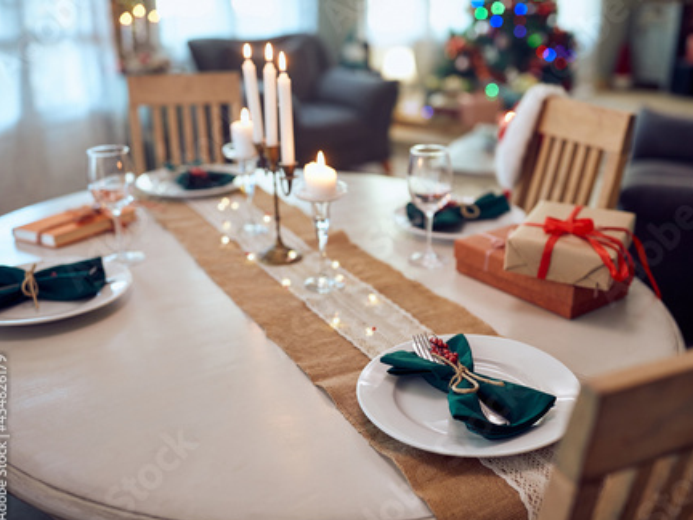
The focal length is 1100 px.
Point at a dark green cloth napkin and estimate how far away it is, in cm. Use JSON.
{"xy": [467, 403], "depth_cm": 135.5}
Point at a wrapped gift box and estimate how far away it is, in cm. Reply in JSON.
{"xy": [526, 286], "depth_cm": 166.5}
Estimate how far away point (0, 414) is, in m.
1.399
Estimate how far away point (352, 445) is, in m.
1.345
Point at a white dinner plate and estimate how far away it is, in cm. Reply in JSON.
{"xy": [432, 410], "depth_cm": 139.5}
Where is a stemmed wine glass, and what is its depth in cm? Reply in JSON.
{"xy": [429, 193], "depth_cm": 175.4}
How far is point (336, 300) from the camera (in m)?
1.694
